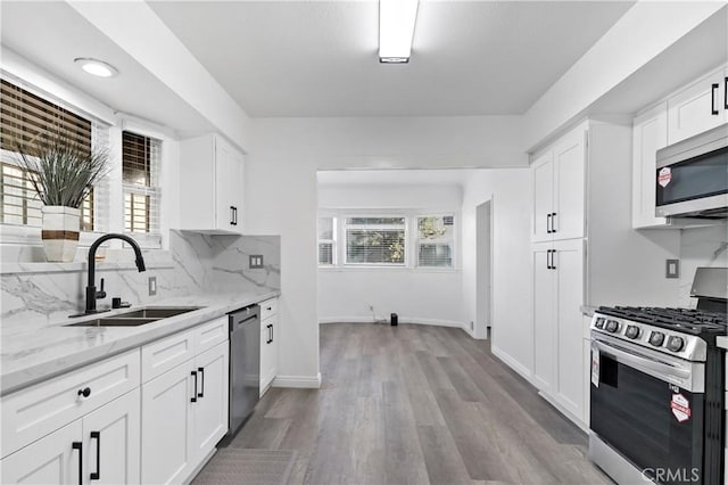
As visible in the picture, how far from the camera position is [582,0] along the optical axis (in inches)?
78.5

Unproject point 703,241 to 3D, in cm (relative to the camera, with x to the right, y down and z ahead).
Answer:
(215, 0, 246)

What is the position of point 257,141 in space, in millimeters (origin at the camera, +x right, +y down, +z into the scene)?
(-1034, -979, 3768)

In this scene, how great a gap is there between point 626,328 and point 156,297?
2.96 meters

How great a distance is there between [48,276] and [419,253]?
227 inches

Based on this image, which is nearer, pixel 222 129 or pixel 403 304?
pixel 222 129

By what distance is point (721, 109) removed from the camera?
6.37ft

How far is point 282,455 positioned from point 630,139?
121 inches

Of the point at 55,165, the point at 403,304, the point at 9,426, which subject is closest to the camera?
the point at 9,426

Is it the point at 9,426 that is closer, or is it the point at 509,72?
the point at 9,426

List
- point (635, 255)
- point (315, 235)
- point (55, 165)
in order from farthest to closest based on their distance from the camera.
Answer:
point (315, 235) > point (635, 255) > point (55, 165)

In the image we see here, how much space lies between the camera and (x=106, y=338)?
1.44m

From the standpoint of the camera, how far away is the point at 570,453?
7.86ft

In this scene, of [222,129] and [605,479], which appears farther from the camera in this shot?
[222,129]

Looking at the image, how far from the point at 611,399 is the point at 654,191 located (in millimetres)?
1302

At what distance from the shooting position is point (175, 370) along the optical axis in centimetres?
186

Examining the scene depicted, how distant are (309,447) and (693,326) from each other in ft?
7.12

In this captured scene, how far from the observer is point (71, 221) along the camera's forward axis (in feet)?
6.47

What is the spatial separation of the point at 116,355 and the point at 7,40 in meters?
1.52

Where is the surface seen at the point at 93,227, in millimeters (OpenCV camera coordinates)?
(-1727, -98, 2477)

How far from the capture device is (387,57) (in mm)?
2455

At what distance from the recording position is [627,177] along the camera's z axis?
2.65 m

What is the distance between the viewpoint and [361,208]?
7145 mm
